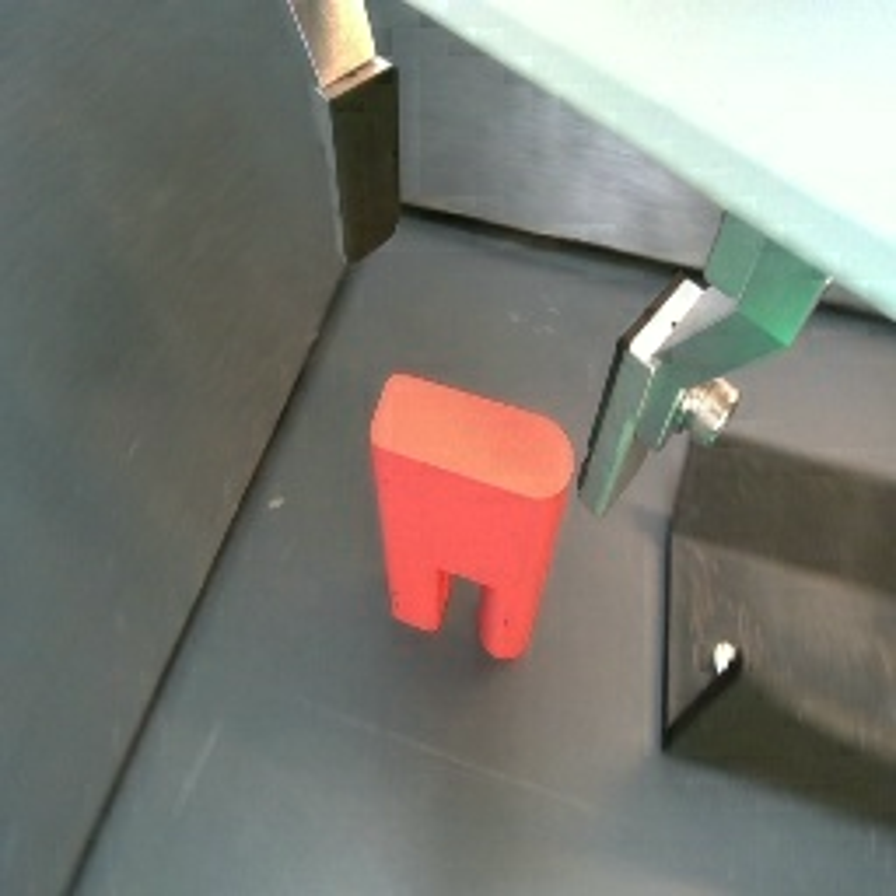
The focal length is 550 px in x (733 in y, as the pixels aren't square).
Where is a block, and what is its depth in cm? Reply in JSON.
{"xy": [467, 509], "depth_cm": 17.7}
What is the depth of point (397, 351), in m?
0.32
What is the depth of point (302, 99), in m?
0.34
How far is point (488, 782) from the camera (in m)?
0.22
